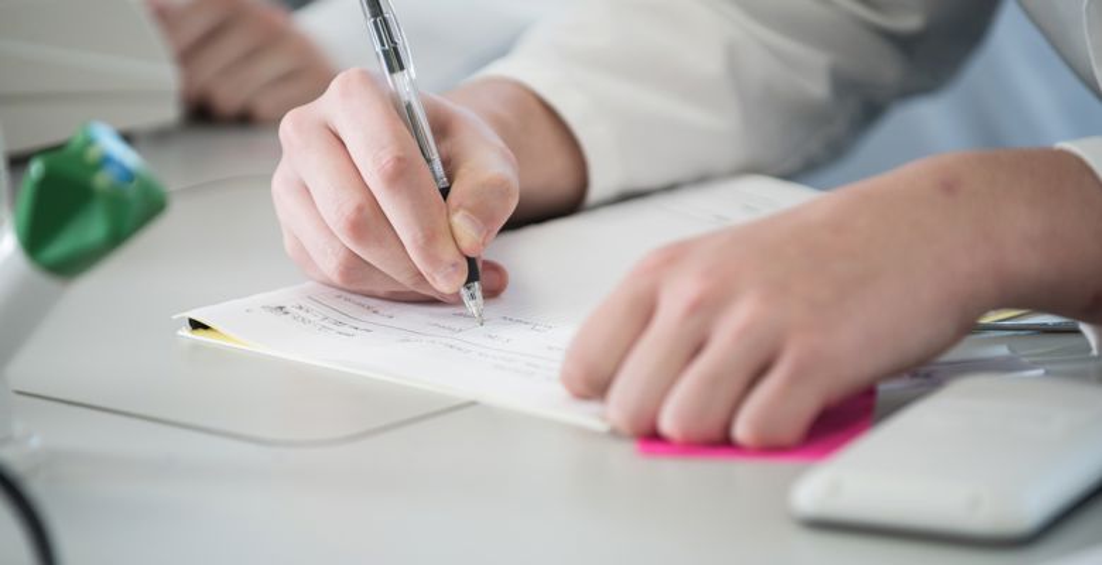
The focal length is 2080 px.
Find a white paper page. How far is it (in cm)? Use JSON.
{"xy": [514, 318], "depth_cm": 79.2}
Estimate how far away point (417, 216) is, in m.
0.77
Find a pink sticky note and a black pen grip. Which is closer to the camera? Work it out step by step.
Pink sticky note: at (810, 449), depth ≈ 63.7 cm
Black pen grip: at (469, 260), depth ≈ 78.1 cm
Compare the depths: 63.7 < 78.1
Answer: pink sticky note
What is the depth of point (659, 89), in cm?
104.1
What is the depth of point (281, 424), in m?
0.70
